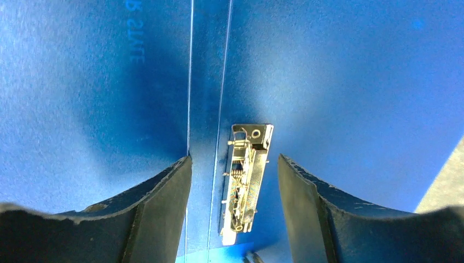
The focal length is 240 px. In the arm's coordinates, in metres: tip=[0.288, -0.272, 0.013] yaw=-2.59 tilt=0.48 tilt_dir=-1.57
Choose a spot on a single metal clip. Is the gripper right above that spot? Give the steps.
Single metal clip: at (248, 181)
Spot straight below the gripper: (229, 154)
Gap right in the picture: about 0.014 m
Gap up in the picture: about -0.024 m
Picture right, in the arm's axes = (cos(yaw), sin(yaw)) = (cos(-2.59), sin(-2.59)) = (-0.852, -0.524)
Picture up, in the arm's axes = (-sin(yaw), cos(yaw)) = (0.524, -0.852)
Move = gap right * picture right + gap up * picture up = 0.014 * (-0.852, -0.524) + (-0.024) * (0.524, -0.852) = (-0.025, 0.013) m
Goal = tip + move = (0.288, -0.272) + (-0.025, 0.013) = (0.263, -0.259) m
Distance to move = sqrt((-0.025)^2 + 0.013^2) = 0.028 m
Lined up (within 0.02 m)? 0.028 >= 0.02, so no
